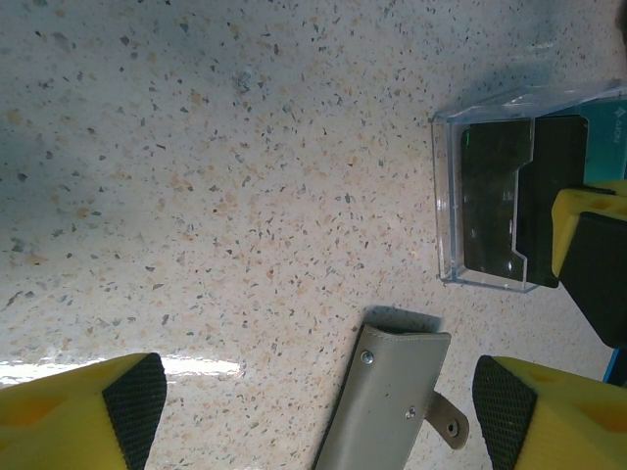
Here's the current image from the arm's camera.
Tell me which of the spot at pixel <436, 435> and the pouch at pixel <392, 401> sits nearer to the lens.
The pouch at pixel <392, 401>.

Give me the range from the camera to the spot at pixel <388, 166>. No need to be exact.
20 centimeters.

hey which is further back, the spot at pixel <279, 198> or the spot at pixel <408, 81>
The spot at pixel <408, 81>.

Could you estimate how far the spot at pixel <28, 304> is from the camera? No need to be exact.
12 centimeters.

